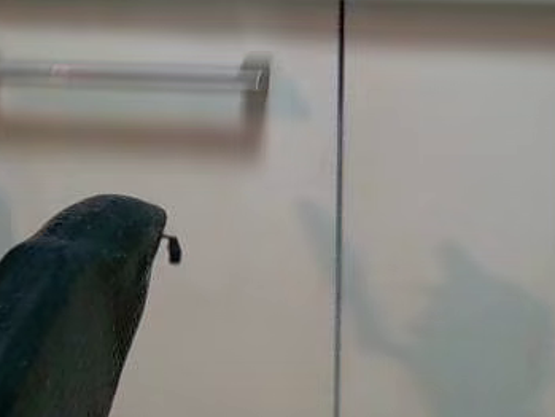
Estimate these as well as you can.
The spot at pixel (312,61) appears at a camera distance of 15 inches.
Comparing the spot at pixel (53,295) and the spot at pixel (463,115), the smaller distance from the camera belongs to the spot at pixel (53,295).
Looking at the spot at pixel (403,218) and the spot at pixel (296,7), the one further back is the spot at pixel (403,218).
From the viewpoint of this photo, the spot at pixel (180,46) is 15 inches away.
